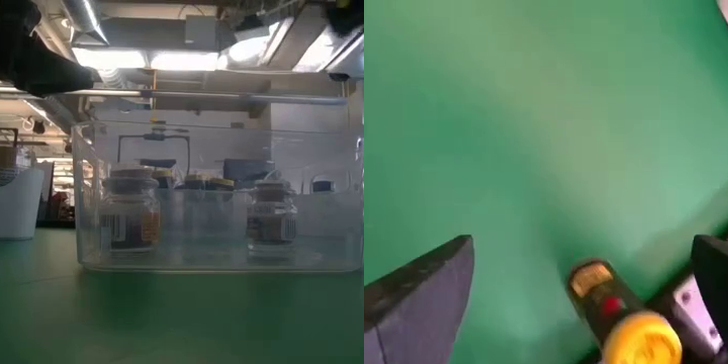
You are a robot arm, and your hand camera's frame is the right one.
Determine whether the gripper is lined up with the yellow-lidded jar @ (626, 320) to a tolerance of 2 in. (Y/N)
N

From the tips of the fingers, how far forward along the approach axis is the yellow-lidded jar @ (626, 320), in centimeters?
It's 9.1 cm.

